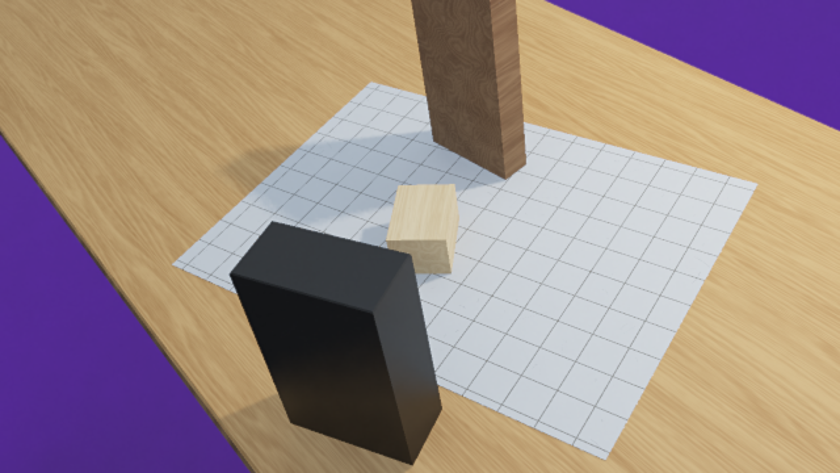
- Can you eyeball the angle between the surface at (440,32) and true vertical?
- 0°
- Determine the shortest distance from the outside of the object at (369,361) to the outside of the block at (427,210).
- 97 millimetres
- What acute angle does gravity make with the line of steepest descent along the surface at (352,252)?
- 90°
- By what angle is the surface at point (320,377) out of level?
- 90°
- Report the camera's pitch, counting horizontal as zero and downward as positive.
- 43°
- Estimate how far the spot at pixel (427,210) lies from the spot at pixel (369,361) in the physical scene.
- 197 millimetres
